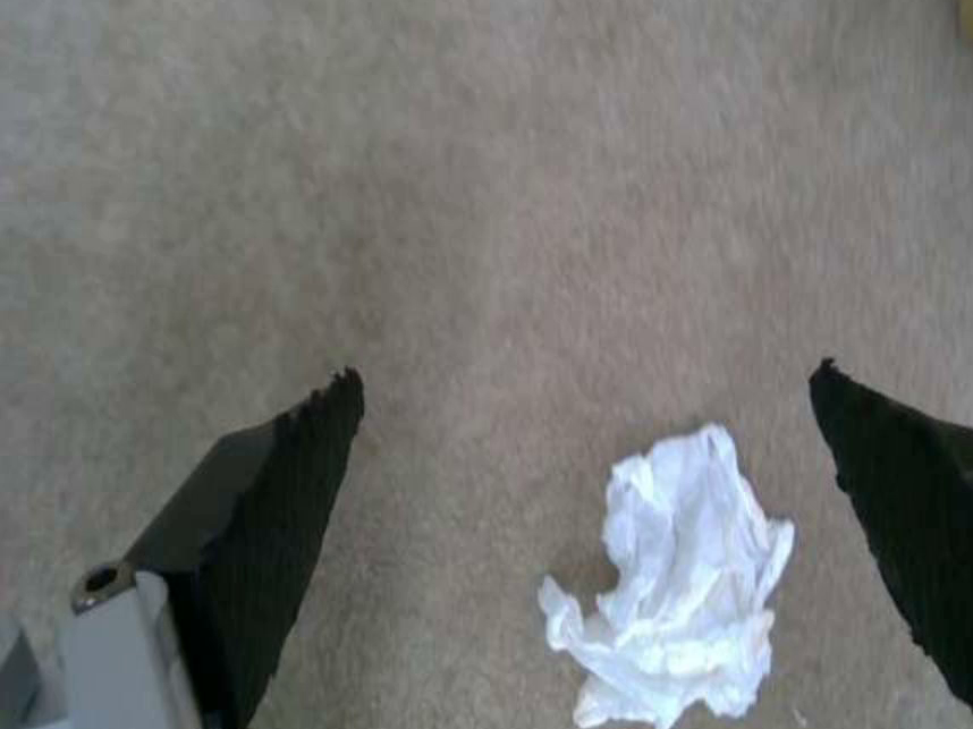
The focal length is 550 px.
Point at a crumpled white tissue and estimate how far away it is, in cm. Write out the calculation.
Position in the image: (668, 584)
Edges: (546, 631), (794, 546)
Span in the image = √((794 − 546)² + (631 − 546)²) = 262 px
Real span ≈ 10.0 cm
Distance = focal length × real span ÷ span in the image = 550 × 10.0 ÷ 262 = 21.0 cm
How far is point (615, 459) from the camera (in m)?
0.237
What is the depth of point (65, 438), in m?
0.296
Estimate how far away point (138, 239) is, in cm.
29.2
